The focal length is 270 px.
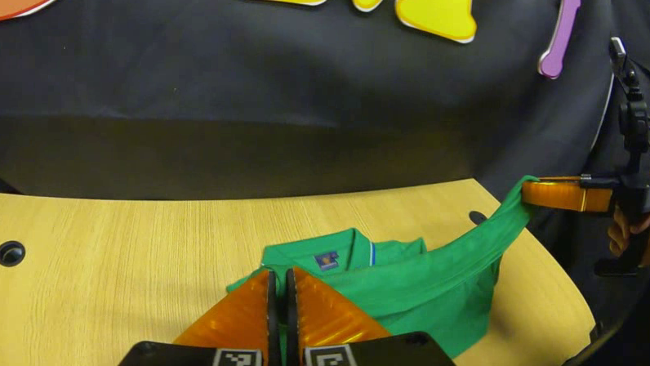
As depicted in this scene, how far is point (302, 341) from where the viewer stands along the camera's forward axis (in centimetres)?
7.6

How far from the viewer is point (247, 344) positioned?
6.9 centimetres

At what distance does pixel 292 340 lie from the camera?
0.254ft

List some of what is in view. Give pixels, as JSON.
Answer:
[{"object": "wooden table", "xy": [100, 268]}, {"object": "green shirt", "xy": [419, 284]}]

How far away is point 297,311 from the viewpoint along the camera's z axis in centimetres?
9.8

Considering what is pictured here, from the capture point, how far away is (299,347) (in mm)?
73

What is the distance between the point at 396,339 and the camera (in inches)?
2.73

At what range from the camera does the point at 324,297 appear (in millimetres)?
110

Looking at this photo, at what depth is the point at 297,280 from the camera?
12.8cm
